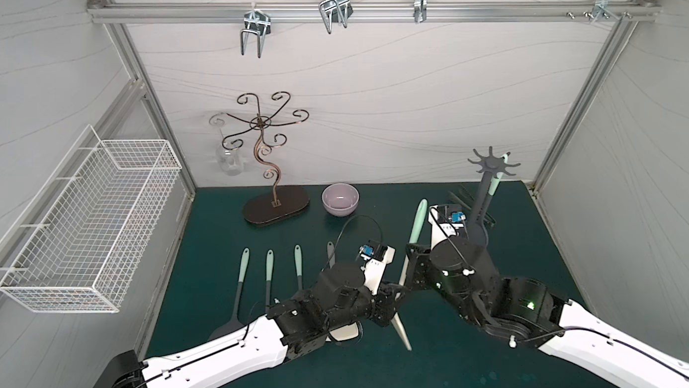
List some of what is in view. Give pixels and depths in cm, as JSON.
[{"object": "brown wire mug tree", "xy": [282, 205], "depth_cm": 115.9}, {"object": "small metal hook", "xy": [420, 12], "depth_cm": 79.5}, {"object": "white wire basket", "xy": [78, 241], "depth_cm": 69.5}, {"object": "metal bracket hook", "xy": [600, 9], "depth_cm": 78.6}, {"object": "pink bowl", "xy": [340, 200], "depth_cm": 114.3}]
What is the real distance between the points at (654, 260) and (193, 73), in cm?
119.1
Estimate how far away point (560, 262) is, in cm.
106.2
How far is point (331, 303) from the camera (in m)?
0.557
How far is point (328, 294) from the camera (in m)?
0.550
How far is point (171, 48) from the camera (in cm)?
90.7
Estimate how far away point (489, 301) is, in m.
0.473
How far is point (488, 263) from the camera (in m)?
0.470
